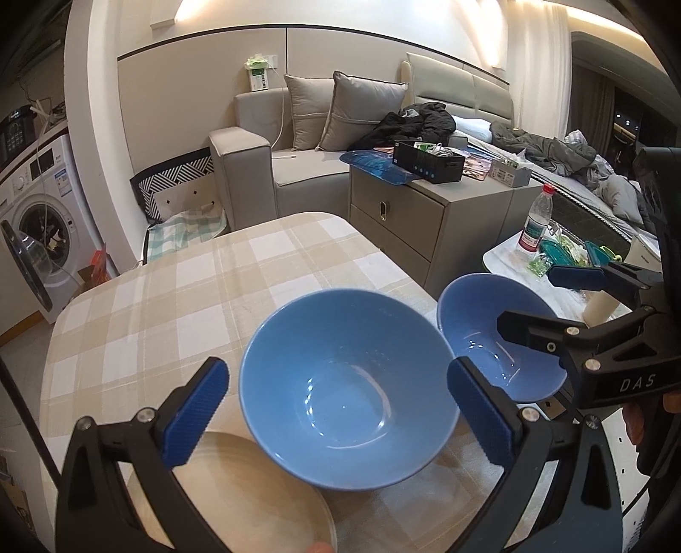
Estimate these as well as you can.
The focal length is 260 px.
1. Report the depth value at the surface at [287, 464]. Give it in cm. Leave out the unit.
13.6
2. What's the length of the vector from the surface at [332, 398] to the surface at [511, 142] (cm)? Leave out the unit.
207.0
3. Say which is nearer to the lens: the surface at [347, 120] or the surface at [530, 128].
surface at [347, 120]
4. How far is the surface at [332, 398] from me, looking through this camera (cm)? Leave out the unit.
24.4
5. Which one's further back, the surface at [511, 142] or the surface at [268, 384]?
surface at [511, 142]
